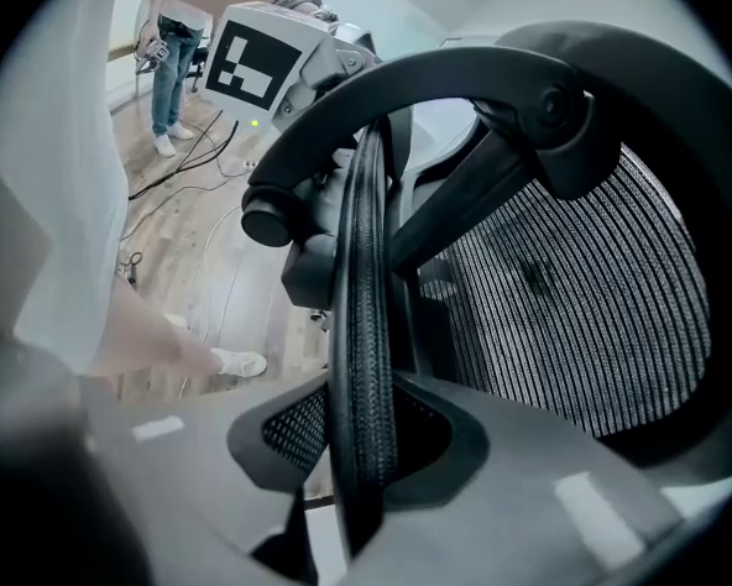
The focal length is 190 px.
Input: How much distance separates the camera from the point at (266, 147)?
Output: The camera is 1.379 metres from the point at (266, 147).
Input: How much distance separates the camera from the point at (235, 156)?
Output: The camera is 1.156 metres from the point at (235, 156).
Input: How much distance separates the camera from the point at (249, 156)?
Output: The camera is 1.237 metres from the point at (249, 156).
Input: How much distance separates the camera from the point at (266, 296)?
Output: The camera is 1.012 metres from the point at (266, 296).
